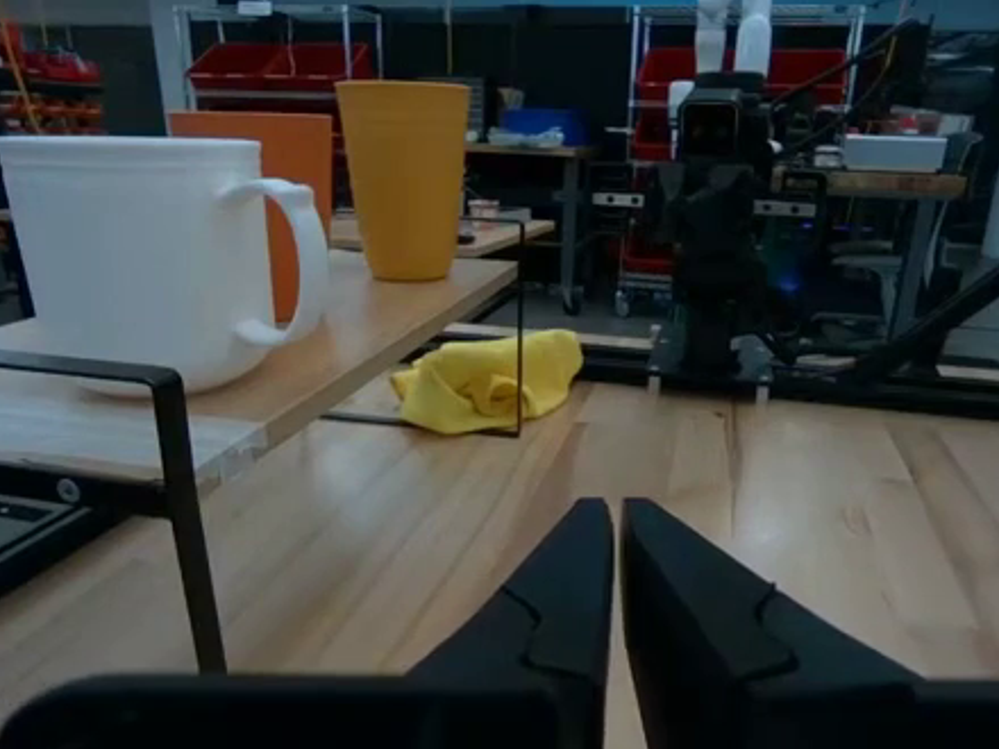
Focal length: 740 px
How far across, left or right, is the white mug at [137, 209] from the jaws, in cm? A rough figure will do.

left 15

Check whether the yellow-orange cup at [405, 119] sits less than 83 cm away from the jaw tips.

yes

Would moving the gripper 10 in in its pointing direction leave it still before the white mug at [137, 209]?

no

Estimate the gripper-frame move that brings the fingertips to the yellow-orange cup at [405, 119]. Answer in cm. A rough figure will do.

left 11; up 7; forward 40

